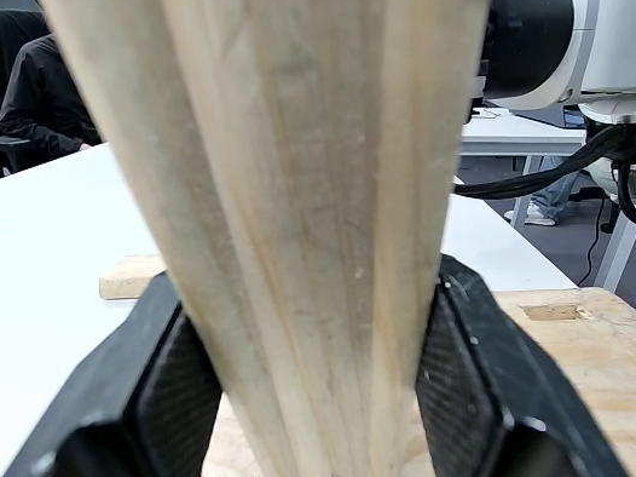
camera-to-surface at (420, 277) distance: 6.4 cm
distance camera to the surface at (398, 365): 7.3 cm
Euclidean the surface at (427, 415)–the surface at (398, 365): 1.0 cm
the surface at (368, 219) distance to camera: 5.7 cm
